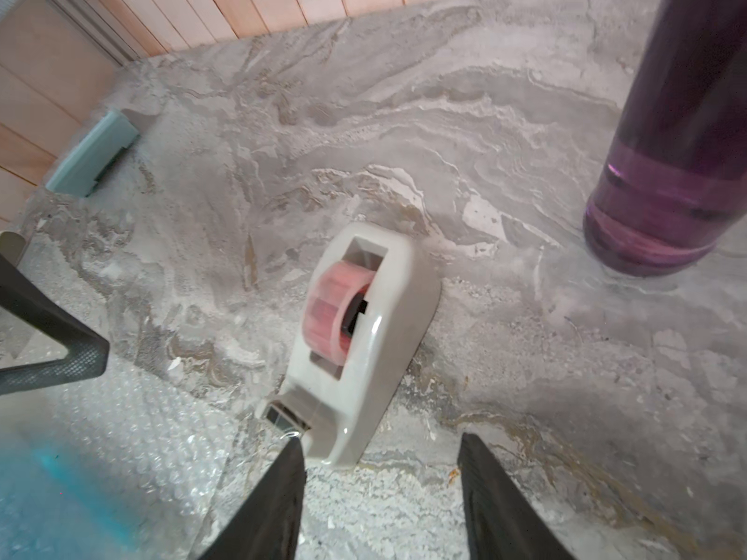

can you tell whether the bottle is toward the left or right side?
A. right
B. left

A

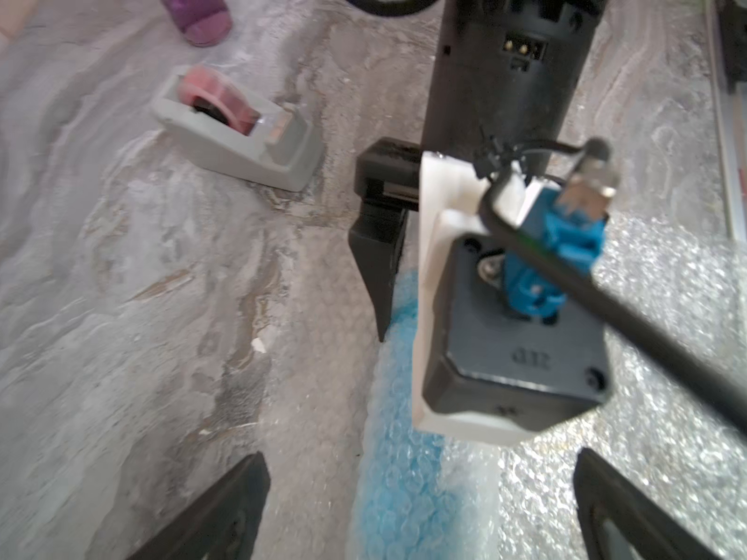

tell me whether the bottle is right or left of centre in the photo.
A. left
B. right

A

